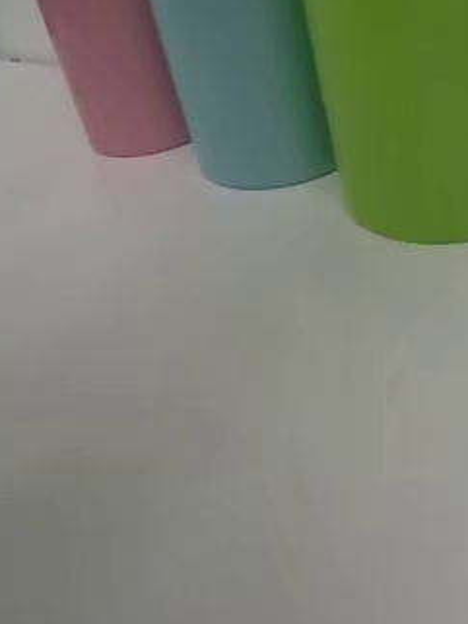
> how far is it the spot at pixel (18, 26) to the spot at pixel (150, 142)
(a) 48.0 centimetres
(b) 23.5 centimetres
(a)
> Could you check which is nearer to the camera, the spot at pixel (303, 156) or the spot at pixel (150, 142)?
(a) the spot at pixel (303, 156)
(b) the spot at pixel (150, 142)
(a)
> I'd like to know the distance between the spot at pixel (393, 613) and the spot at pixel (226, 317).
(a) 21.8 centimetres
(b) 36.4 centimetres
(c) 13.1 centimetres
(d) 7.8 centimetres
(a)
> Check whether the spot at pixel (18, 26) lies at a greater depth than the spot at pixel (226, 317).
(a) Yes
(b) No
(a)
